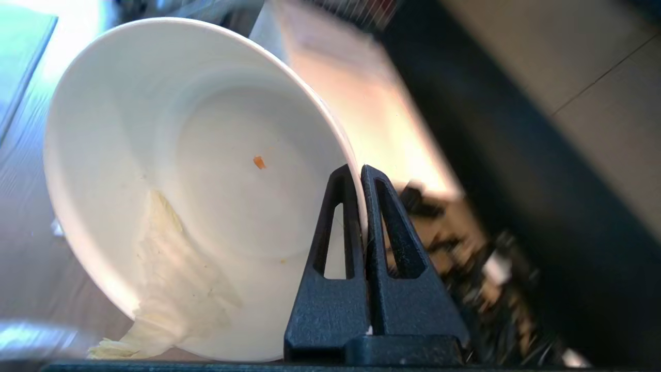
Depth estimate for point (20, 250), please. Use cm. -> approx. 61.2 cm
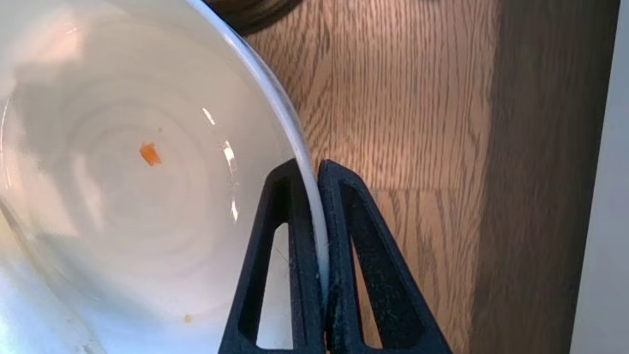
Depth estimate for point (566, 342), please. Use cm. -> approx. 61.0 cm
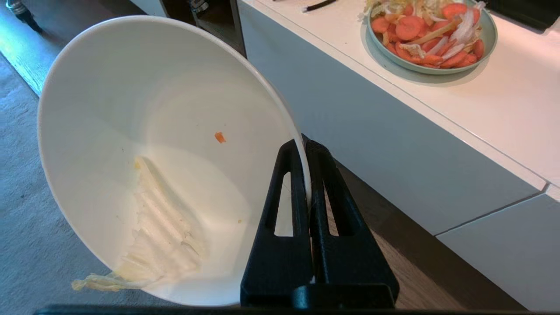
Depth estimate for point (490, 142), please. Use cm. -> approx. 37.9 cm
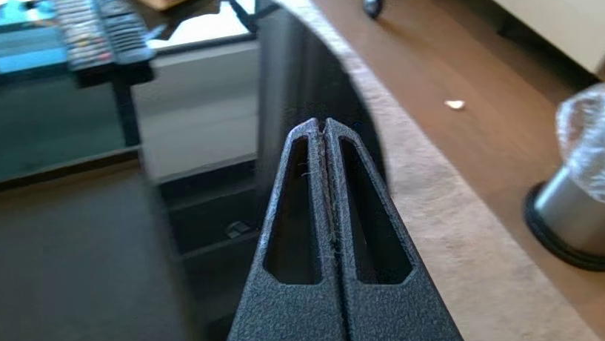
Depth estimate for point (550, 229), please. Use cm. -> approx. 102.6 cm
